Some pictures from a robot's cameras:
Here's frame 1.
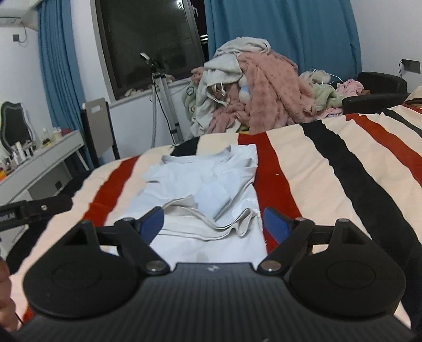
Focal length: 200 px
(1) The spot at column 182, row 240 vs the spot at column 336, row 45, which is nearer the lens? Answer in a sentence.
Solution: Comparing the spot at column 182, row 240 with the spot at column 336, row 45, the nearer to the camera is the spot at column 182, row 240.
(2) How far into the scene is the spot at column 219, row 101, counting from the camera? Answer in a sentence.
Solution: From the viewpoint of this photo, the spot at column 219, row 101 is 1.07 m away.
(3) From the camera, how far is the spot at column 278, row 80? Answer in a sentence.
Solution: The spot at column 278, row 80 lies at roughly 0.94 m from the camera.
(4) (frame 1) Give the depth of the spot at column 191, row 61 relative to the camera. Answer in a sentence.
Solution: The scene depth at the spot at column 191, row 61 is 1.52 m.
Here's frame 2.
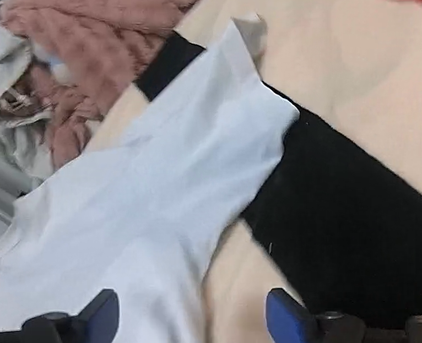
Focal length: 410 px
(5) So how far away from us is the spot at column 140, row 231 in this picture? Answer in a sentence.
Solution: The spot at column 140, row 231 sits 0.33 m from the camera.
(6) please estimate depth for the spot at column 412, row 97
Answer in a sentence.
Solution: From where the picture was taken, the spot at column 412, row 97 is about 0.21 m away.
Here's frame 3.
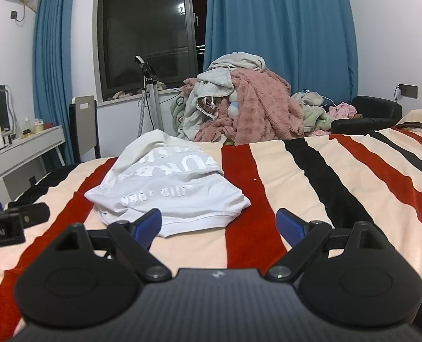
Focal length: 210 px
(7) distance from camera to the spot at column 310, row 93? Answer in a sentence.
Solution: The distance from the camera to the spot at column 310, row 93 is 1.40 m.
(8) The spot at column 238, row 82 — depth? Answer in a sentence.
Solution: The scene depth at the spot at column 238, row 82 is 1.06 m.
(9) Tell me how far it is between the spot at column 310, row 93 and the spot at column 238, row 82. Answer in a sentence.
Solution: Going straight from the spot at column 310, row 93 to the spot at column 238, row 82 covers 0.71 m.
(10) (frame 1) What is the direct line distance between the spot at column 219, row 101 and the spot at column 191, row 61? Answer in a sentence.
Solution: Going straight from the spot at column 219, row 101 to the spot at column 191, row 61 covers 0.73 m.
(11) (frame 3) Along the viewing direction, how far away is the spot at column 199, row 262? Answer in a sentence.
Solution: The spot at column 199, row 262 sits 0.26 m from the camera.
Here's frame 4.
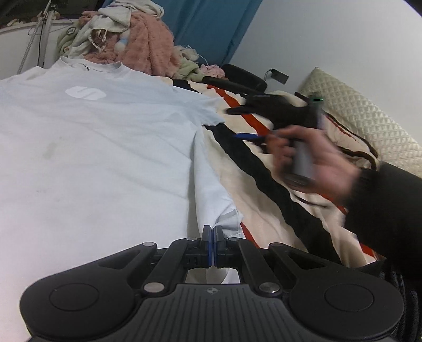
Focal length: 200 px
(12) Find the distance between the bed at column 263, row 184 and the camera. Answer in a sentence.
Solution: Seen from the camera, the bed at column 263, row 184 lies at a depth of 0.39 m.
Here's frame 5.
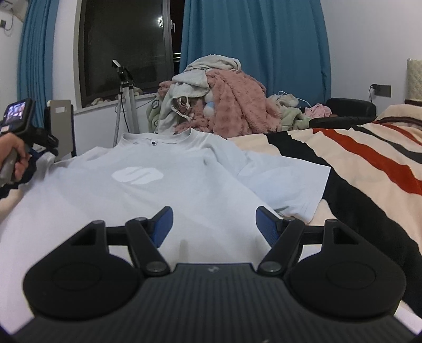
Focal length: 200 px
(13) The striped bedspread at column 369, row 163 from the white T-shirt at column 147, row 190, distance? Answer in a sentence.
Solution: distance from the striped bedspread at column 369, row 163 to the white T-shirt at column 147, row 190 is roughly 0.47 m
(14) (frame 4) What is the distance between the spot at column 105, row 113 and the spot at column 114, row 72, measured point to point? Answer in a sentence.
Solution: Measured point to point, the spot at column 105, row 113 and the spot at column 114, row 72 are 0.29 m apart.
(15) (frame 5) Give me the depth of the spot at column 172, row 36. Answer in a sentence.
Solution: The photo places the spot at column 172, row 36 at a depth of 1.42 m.
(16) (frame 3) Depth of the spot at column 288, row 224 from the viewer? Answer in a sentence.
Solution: The z-distance from the camera to the spot at column 288, row 224 is 0.11 m.
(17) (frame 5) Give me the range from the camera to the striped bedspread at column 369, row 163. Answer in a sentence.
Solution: Seen from the camera, the striped bedspread at column 369, row 163 lies at a depth of 0.35 m.
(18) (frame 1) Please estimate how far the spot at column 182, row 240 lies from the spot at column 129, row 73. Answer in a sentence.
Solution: Measured point to point, the spot at column 182, row 240 and the spot at column 129, row 73 are 1.74 m apart.
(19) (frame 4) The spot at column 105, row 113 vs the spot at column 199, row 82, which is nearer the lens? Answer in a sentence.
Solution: Comparing the spot at column 105, row 113 with the spot at column 199, row 82, the nearer to the camera is the spot at column 105, row 113.
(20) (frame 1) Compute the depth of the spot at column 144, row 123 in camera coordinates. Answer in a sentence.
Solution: The spot at column 144, row 123 sits 1.62 m from the camera.
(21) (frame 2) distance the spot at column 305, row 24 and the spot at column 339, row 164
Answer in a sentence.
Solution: Measured point to point, the spot at column 305, row 24 and the spot at column 339, row 164 are 0.15 m apart.
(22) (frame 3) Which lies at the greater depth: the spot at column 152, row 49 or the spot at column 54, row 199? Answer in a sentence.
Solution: Ranking the spot at column 152, row 49 and the spot at column 54, row 199 by depth, the farther comes out as the spot at column 152, row 49.
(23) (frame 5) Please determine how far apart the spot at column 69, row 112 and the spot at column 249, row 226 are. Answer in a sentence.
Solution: The estimated distance from the spot at column 249, row 226 to the spot at column 69, row 112 is 1.30 m.
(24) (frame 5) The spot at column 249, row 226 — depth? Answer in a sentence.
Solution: The camera is separated from the spot at column 249, row 226 by 0.21 m.
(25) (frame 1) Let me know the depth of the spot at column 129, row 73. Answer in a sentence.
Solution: From where the picture was taken, the spot at column 129, row 73 is about 1.54 m away.
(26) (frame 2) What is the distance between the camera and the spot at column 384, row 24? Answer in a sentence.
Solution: The spot at column 384, row 24 lies at roughly 0.26 m from the camera.
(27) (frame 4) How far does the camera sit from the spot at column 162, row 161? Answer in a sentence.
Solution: The distance from the camera to the spot at column 162, row 161 is 0.27 m.
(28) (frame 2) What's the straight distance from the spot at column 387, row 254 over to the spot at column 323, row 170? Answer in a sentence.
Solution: A straight line from the spot at column 387, row 254 to the spot at column 323, row 170 would be 0.07 m long.
